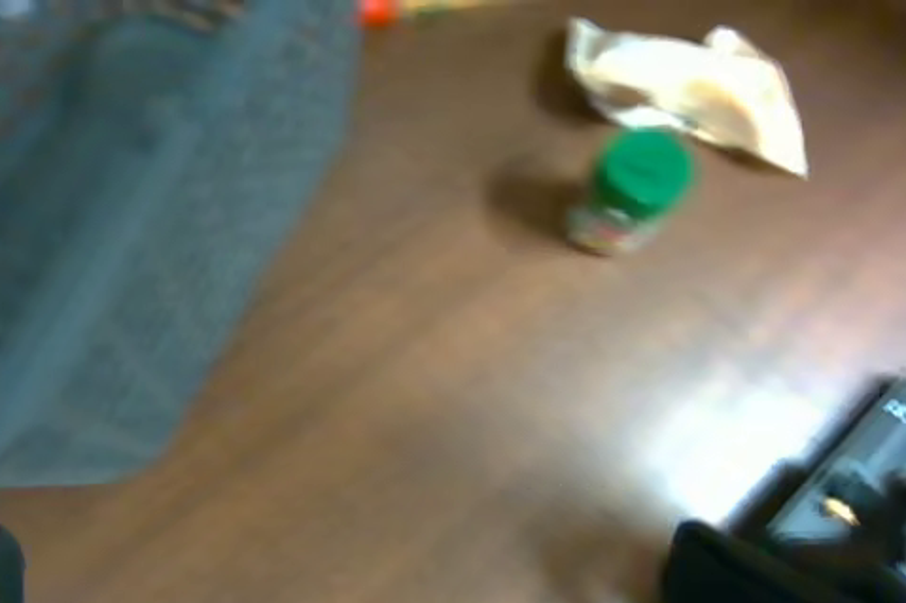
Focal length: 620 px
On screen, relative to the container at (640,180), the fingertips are lower.
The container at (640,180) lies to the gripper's right.
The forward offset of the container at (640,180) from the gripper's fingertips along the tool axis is 14.4 inches.
